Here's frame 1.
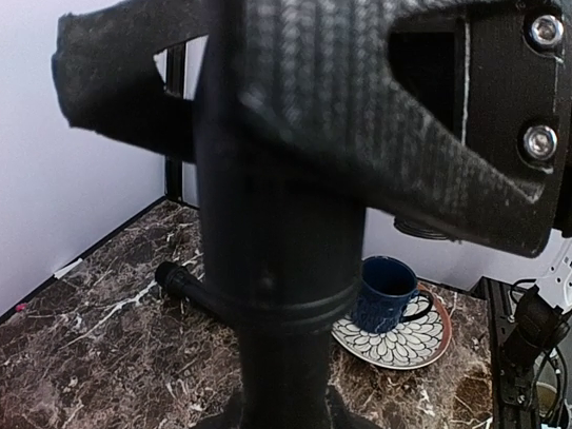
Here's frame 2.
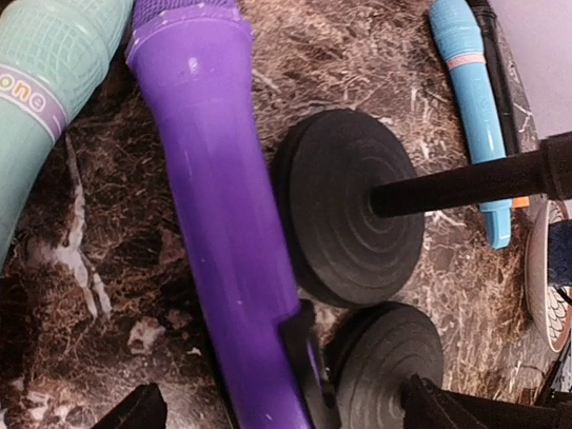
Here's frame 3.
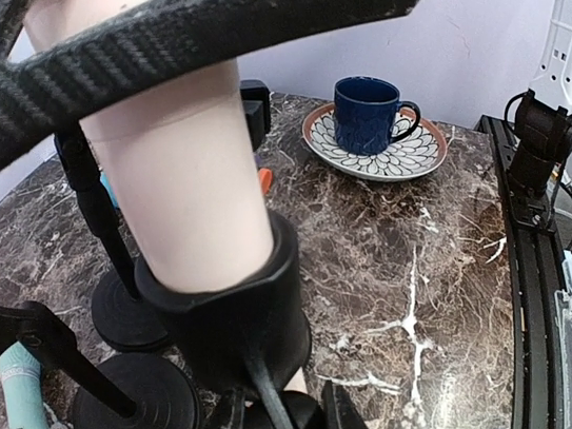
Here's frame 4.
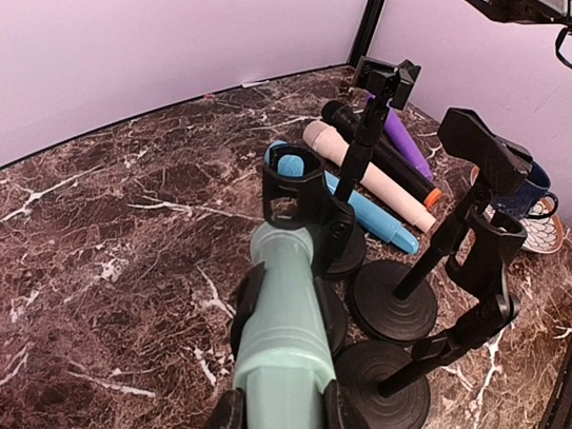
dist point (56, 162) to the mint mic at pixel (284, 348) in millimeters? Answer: 475 mm
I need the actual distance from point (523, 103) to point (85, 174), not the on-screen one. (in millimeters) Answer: 817 mm
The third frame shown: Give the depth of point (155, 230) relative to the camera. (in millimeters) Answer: 74 mm
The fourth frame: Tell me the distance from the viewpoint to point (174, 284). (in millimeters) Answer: 354 mm
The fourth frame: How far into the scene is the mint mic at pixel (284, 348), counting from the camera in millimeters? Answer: 97 mm
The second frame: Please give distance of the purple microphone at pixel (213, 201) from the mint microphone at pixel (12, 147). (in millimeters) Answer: 61 mm
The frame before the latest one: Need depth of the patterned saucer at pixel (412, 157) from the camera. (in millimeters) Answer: 488 mm
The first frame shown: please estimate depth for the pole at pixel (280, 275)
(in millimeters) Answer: 52 mm
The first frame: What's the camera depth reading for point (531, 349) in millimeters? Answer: 429 mm
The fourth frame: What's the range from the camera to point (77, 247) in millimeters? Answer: 355 mm
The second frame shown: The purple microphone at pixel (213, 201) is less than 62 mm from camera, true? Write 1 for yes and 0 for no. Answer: 0
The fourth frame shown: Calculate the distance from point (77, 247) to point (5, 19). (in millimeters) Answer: 306 mm
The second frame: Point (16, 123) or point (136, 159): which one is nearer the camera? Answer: point (16, 123)
